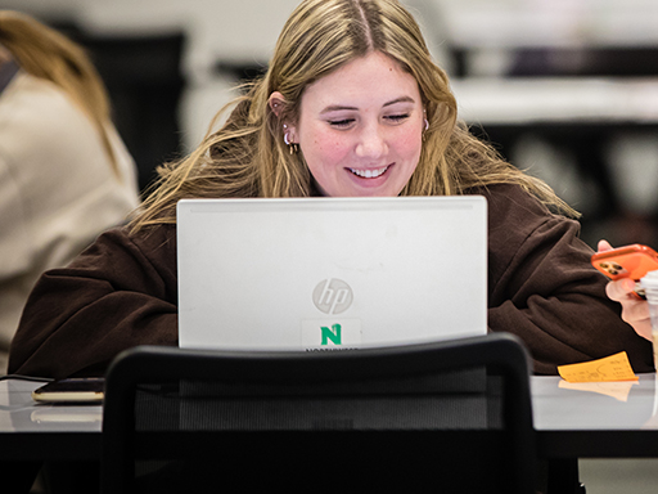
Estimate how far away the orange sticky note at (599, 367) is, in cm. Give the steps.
Edges: (557, 368), (631, 366)
True span ≈ 8.0 cm
Span in the image = √((631 − 557)² + (368 − 366)²) = 74 px
Focal length ≈ 4290 px
Depth = focal length × true span ÷ span in the image = 4290 × 8.0 ÷ 74 = 463.8 cm
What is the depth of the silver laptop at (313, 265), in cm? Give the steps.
Edges: (176, 274), (486, 272)
True span ≈ 32.2 cm
Span in the image = √((486 − 176)² + (274 − 272)²) = 310 px
Depth = focal length × true span ÷ span in the image = 4290 × 32.2 ÷ 310 = 445.6 cm
